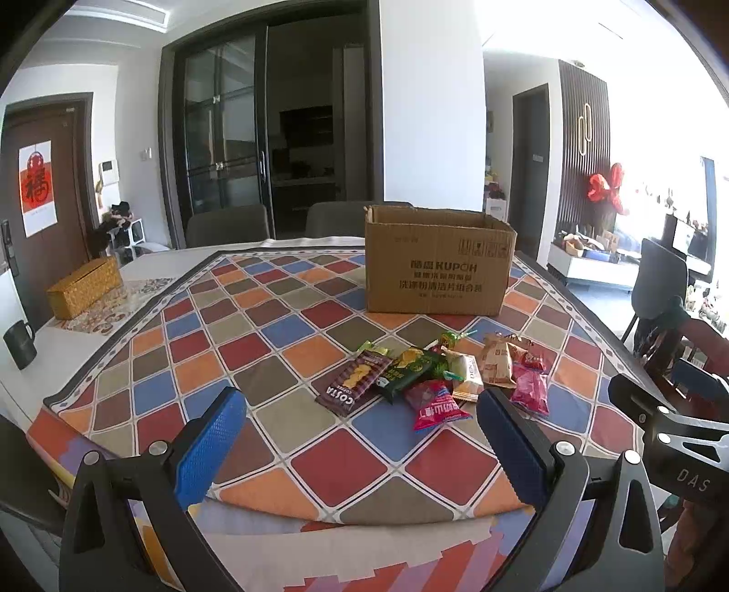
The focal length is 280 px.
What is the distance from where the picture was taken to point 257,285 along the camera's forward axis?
22.54 inches

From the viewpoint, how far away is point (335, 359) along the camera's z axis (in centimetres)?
36.2

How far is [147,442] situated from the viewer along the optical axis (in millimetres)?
222

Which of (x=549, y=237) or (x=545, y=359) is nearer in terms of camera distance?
(x=545, y=359)

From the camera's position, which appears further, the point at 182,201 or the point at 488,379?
the point at 182,201

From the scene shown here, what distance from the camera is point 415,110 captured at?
1239 mm

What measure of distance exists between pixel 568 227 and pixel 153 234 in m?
3.652

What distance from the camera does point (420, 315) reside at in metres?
0.450

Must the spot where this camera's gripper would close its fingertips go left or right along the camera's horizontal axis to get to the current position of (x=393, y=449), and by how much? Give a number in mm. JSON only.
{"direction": "right", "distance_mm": 31}

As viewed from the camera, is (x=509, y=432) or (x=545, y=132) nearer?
(x=509, y=432)

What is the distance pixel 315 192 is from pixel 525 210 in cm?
265.3

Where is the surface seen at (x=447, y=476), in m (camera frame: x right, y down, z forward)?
(0.076, 0.147, 0.208)

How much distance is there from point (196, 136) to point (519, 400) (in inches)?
87.19

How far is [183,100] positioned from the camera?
1.260m

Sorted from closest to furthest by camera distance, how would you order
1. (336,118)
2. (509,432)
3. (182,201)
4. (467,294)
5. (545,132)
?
1. (509,432)
2. (467,294)
3. (336,118)
4. (182,201)
5. (545,132)

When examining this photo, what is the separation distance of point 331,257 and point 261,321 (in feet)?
1.040

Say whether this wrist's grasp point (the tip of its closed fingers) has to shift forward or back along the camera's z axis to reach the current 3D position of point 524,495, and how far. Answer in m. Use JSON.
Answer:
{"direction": "back", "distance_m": 0.072}

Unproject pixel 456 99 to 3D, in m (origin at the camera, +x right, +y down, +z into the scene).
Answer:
(0.535, -1.182, 1.183)

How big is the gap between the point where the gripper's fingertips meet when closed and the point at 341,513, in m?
0.138

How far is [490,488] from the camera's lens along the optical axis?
18.7cm

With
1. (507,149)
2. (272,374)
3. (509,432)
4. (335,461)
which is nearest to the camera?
(509,432)

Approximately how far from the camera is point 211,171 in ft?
5.178

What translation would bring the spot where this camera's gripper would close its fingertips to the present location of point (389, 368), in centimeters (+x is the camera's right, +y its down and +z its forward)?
(3.3, 3.3, 19.0)

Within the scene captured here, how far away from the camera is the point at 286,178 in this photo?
10.428ft

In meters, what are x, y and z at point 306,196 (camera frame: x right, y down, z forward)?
(-0.668, -1.395, 3.205)

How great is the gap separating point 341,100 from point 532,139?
8.357ft

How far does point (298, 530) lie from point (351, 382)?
17.0 cm
